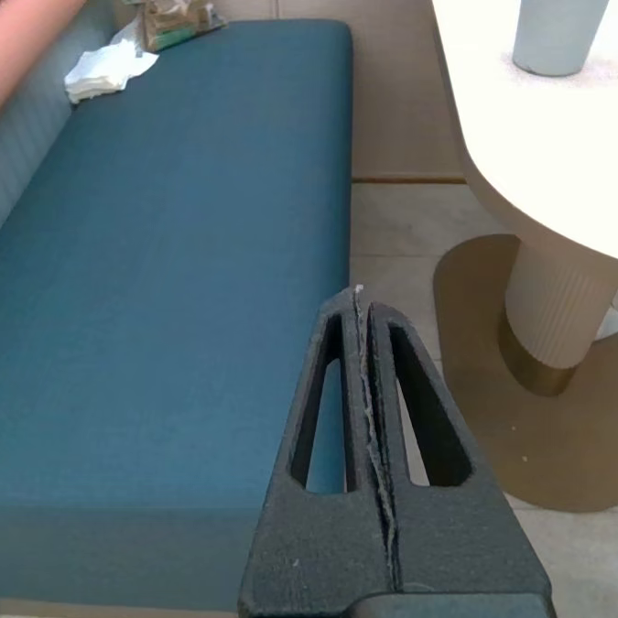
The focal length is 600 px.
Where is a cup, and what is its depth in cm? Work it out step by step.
Location: (558, 37)
Endpoints: (516, 38), (594, 38)
Span in the image = 594 − 516 = 78 px
Real span ≈ 6.0 cm
Distance from the camera = focal length × real span ÷ span in the image = 600 × 6.0 ÷ 78 = 46.2 cm
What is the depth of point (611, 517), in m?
1.020
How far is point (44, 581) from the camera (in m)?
0.715
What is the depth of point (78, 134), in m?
0.989
